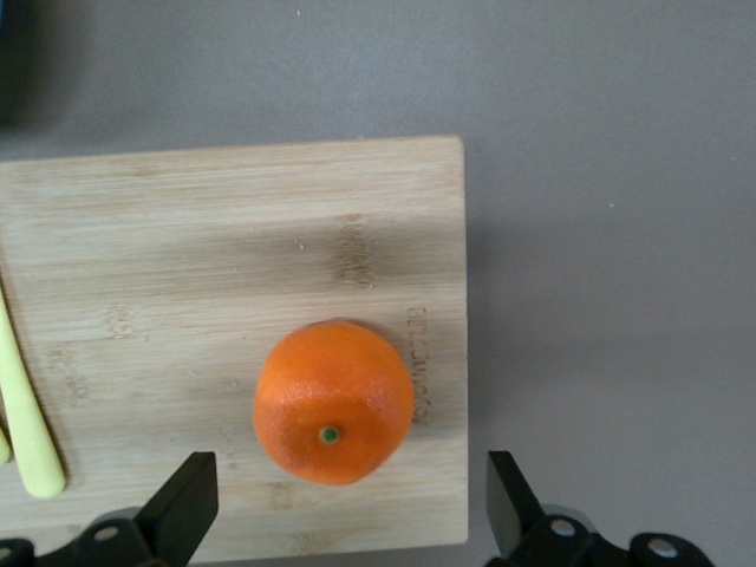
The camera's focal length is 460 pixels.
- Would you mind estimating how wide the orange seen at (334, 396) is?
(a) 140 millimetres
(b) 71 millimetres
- b
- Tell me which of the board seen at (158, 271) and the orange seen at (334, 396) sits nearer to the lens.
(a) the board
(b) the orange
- b
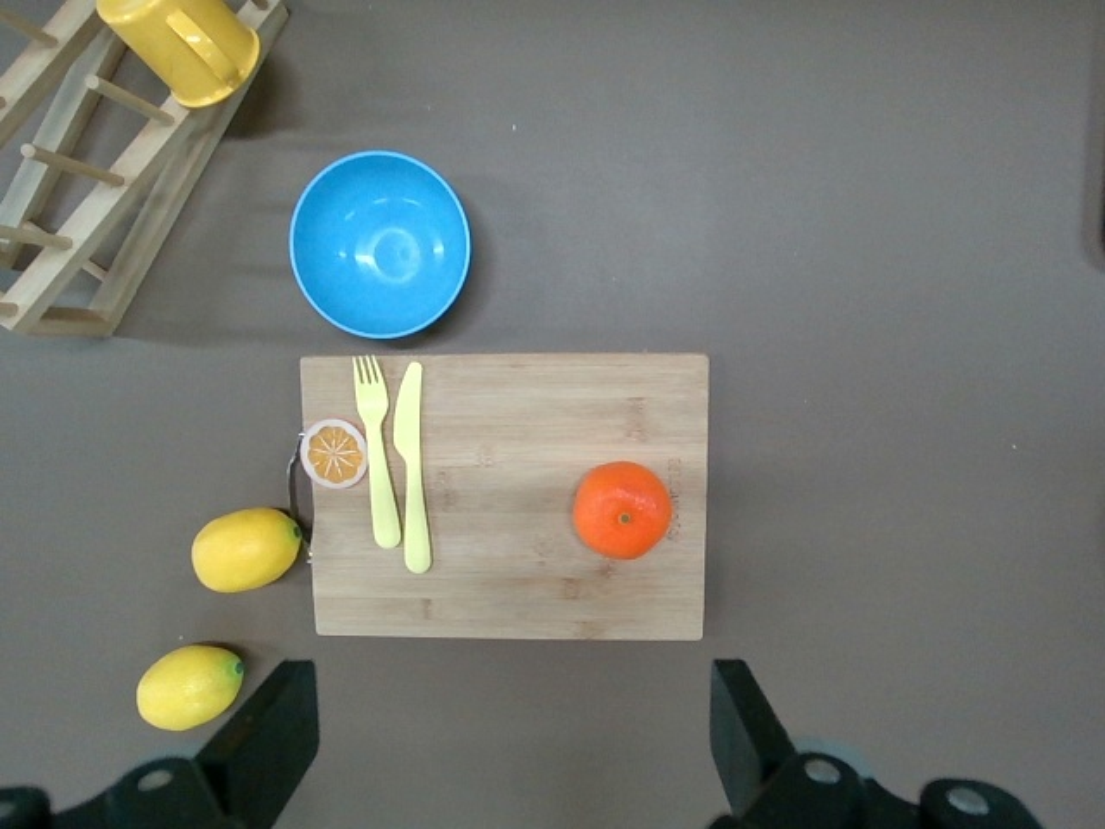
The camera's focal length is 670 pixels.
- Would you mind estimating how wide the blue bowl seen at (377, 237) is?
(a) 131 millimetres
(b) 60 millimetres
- a
